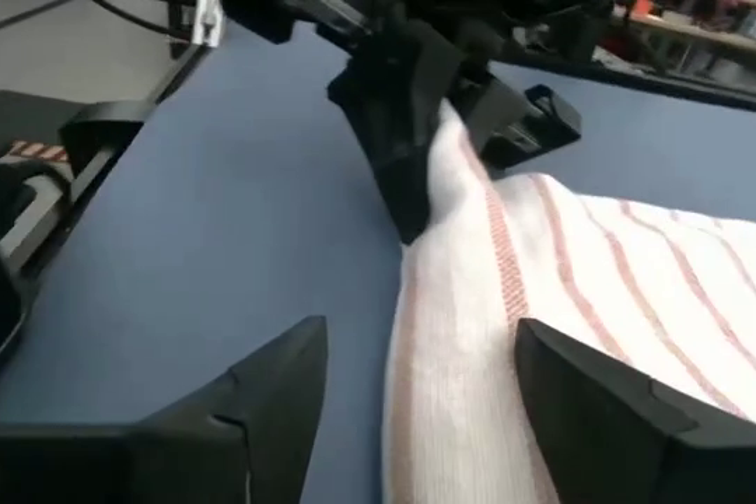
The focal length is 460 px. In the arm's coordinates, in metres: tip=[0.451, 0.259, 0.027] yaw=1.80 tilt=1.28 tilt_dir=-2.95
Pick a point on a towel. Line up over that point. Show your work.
Towel: at (682, 289)
Spot straight below the gripper: (408, 392)
Gap right in the picture ≈ 0.133 m
Gap up in the picture ≈ 0.080 m
Picture right, in the arm's axes = (cos(yaw), sin(yaw)) = (cos(1.80), sin(1.80)) = (-0.227, 0.974)
Picture up, in the arm's axes = (-sin(yaw), cos(yaw)) = (-0.974, -0.227)
Move = gap right * picture right + gap up * picture up = 0.133 * (-0.227, 0.974) + 0.080 * (-0.974, -0.227) = (-0.108, 0.111) m
Target = tip + move = (0.451, 0.259) + (-0.108, 0.111) = (0.343, 0.370) m
Length of the move = sqrt((-0.108)^2 + 0.111^2) = 0.155 m
Lined up to begin with (within 0.02 m)? 0.155 >= 0.02, so no
